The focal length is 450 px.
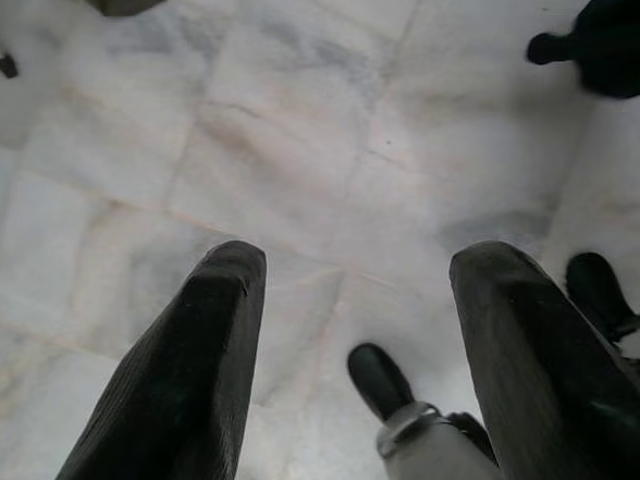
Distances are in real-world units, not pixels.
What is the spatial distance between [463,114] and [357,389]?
46.0 cm

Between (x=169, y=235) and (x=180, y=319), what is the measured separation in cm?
68.8

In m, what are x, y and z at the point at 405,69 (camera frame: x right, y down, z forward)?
(0.139, -0.279, 0.702)

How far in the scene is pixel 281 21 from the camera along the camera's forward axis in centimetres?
72.2

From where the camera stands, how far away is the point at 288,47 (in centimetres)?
71.8

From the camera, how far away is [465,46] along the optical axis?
2.301 feet

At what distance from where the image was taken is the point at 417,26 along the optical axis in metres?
0.706

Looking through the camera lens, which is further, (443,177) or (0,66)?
(0,66)

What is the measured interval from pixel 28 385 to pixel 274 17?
726 millimetres

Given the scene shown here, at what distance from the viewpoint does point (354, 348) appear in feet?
2.198

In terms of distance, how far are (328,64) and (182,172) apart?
298 millimetres

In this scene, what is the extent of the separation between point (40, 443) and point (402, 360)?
59.1 centimetres

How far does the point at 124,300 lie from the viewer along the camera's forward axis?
0.714 m

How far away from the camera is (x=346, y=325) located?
67.5 centimetres

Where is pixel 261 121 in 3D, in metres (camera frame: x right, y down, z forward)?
(-0.095, -0.194, 0.713)

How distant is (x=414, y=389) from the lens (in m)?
0.660

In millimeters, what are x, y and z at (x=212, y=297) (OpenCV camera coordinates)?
(-17, 9, 69)

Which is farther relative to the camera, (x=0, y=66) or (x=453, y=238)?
(x=0, y=66)

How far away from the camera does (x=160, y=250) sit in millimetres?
714

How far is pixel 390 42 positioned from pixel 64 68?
1.929ft
